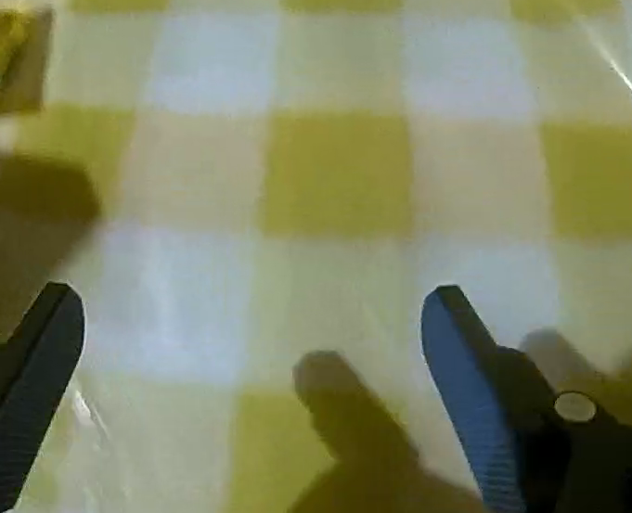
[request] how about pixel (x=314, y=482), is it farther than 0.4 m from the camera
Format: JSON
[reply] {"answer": false}
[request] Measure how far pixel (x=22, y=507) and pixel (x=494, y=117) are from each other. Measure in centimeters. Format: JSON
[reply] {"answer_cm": 23.4}
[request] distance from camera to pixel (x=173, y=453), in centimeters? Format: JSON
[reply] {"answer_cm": 17.8}
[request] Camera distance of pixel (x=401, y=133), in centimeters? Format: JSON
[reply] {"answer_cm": 22.2}
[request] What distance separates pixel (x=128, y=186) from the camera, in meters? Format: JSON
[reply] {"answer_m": 0.213}
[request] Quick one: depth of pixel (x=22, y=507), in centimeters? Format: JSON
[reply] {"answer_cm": 16.8}
